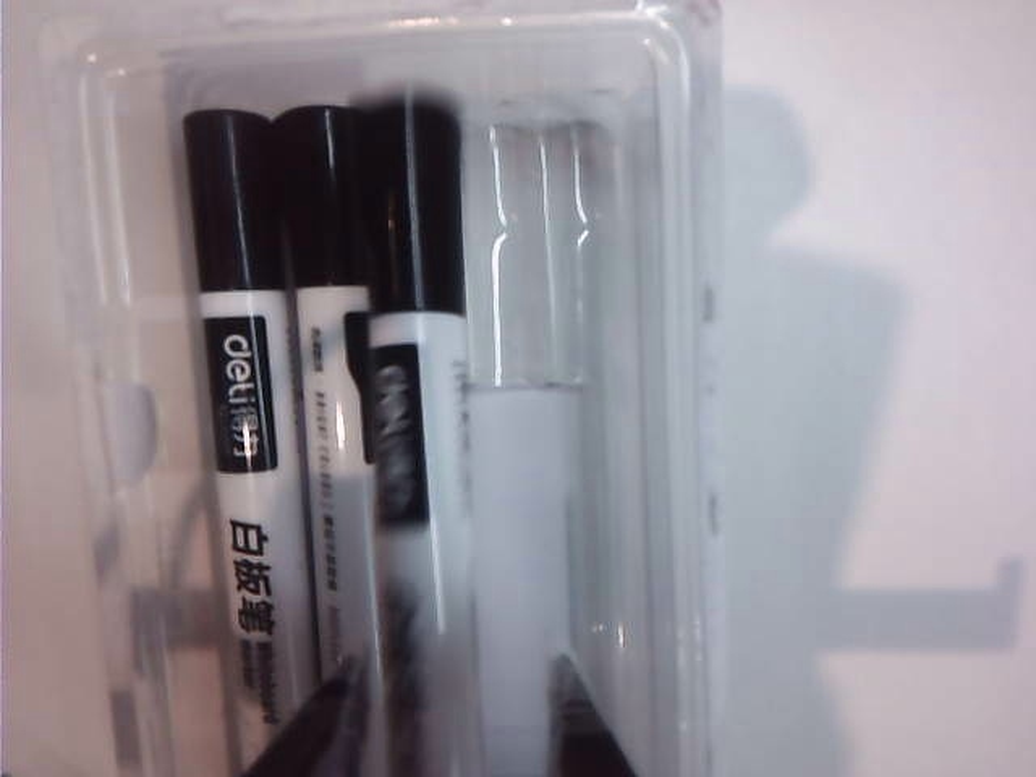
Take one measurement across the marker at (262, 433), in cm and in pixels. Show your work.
Real span ~ 1.3 cm
Edges: (216, 438), (295, 431)
Apparent span = sqrt((295 - 216)**2 + (438 - 431)**2) = 79 px
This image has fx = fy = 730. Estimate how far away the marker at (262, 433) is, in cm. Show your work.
Distance from the camera = focal length * real span / apparent span = 730 * 1.3 / 79 = 12.0 cm
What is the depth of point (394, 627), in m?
0.123
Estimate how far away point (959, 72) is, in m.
0.137
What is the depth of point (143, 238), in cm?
14.1
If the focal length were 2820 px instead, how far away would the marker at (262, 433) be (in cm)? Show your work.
Distance from the camera = focal length * real span / apparent span = 2820 * 1.3 / 79 = 46.4 cm
